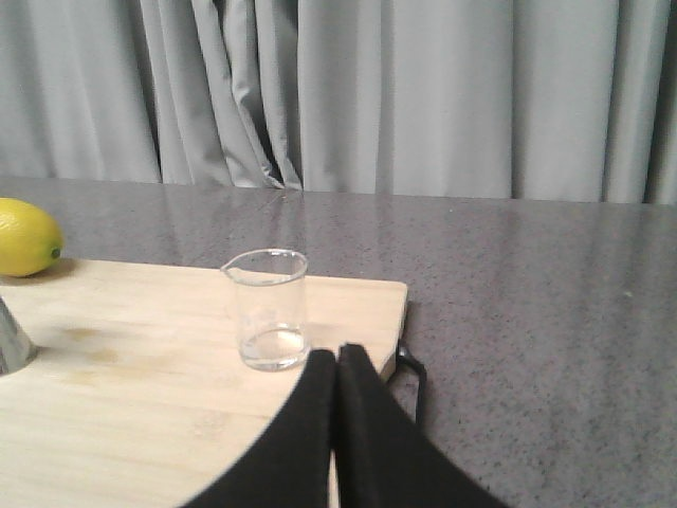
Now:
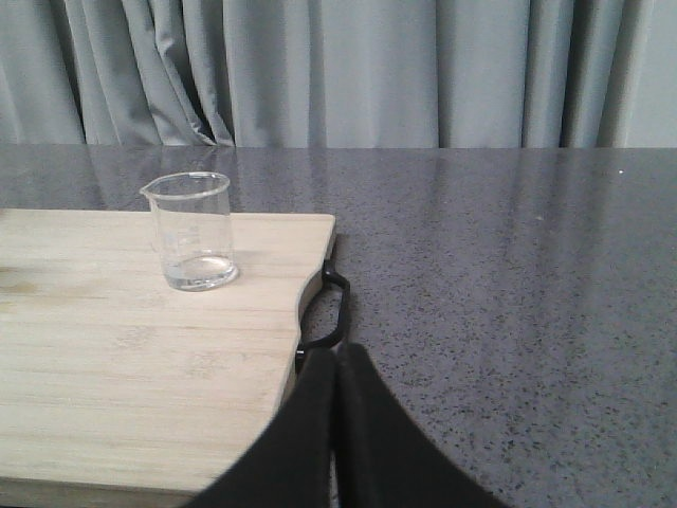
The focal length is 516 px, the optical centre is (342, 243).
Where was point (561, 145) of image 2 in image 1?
[646, 200]
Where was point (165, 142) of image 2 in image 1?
[236, 183]
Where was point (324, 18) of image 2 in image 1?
[397, 67]
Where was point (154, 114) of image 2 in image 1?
[227, 157]
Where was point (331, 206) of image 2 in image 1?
[401, 267]
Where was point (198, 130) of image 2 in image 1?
[268, 173]
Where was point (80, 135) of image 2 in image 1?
[157, 173]
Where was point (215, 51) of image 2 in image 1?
[289, 99]
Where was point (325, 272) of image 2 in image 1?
[399, 353]
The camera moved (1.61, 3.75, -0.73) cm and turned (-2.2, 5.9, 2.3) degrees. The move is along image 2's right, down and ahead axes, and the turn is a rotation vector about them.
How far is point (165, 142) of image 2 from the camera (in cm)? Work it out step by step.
Same point in image 1: (236, 183)
Lens distortion: small
Corrected for the turn = (236, 183) rotated by (2.2, -5.9, -2.3) degrees = (176, 166)
Shift in y = 166 − 142 = 24 px
Pixels from centre = 166 − 243 = -77 px
Depth = (focal length × move down − pixels from centre × move ahead) / shift = (516 × 3.75 − (-77) × (-0.73)) / 24 = (1935 − 56.21) / 24 = 1878.79 / 24 = 78.3 cm
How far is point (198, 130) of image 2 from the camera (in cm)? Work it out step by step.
Same point in image 1: (268, 173)
Lens distortion: small
Corrected for the turn = (268, 173) rotated by (2.2, -5.9, -2.3) degrees = (209, 155)
Shift in y = 155 − 130 = 25 px
Pixels from centre = 155 − 243 = -88 px
Depth = (focal length × move down − pixels from centre × move ahead) / shift = (516 × 3.75 − (-88) × (-0.73)) / 25 = (1935 − 64.24) / 25 = 1870.76 / 25 = 74.8 cm
